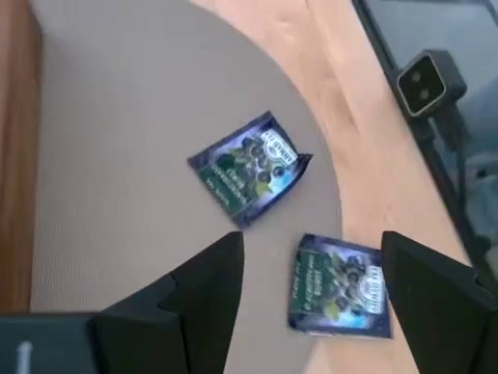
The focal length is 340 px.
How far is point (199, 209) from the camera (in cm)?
23.4
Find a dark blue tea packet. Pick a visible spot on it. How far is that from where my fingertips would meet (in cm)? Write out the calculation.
Where the fingertips would meet: at (315, 248), depth ≈ 11.0 cm
Dark blue tea packet: at (250, 167), depth ≈ 24.9 cm
Ahead = object depth - fingertip depth = 24.9 - 11.0 = 13.9 cm
Right of the fingertips ≈ -3.5 cm
Down from the fingertips ≈ -3.6 cm
Distance = √(ahead² + right² + down²) = √(13.9² + (-3.5)² + (-3.6)²) = 14.8 cm
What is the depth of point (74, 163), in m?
0.22
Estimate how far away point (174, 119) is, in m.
0.25
